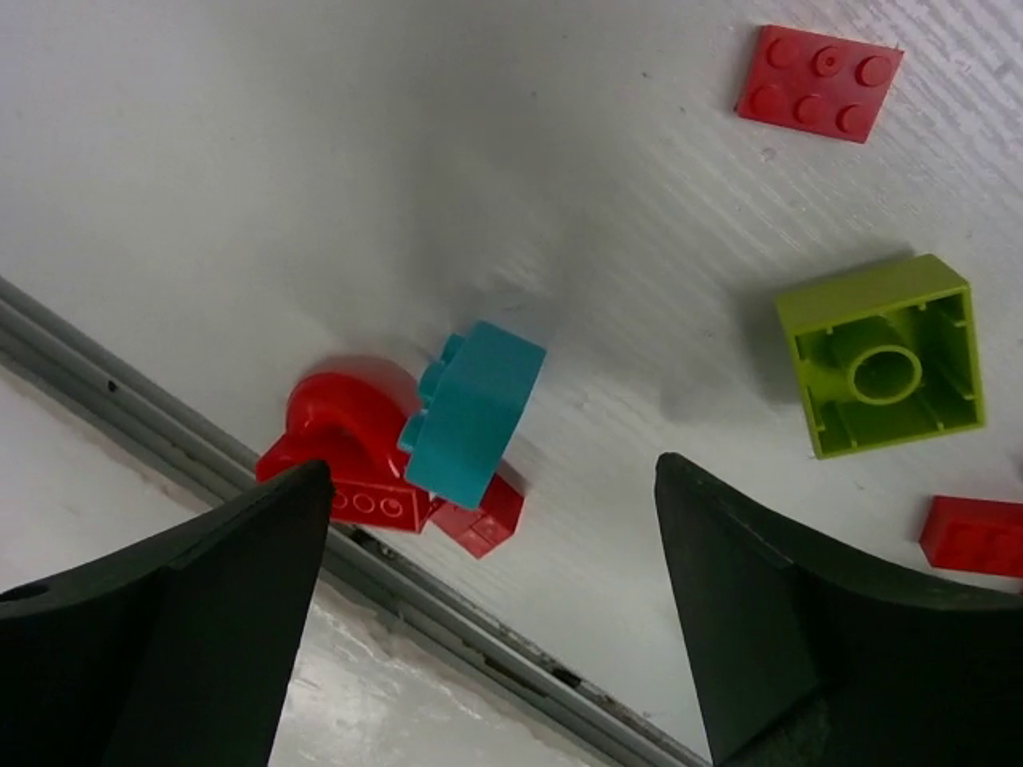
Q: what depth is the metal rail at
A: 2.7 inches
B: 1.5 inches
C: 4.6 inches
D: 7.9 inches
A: D
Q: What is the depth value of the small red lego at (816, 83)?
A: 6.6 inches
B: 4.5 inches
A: B
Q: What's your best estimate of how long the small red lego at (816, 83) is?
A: 1.0 inches
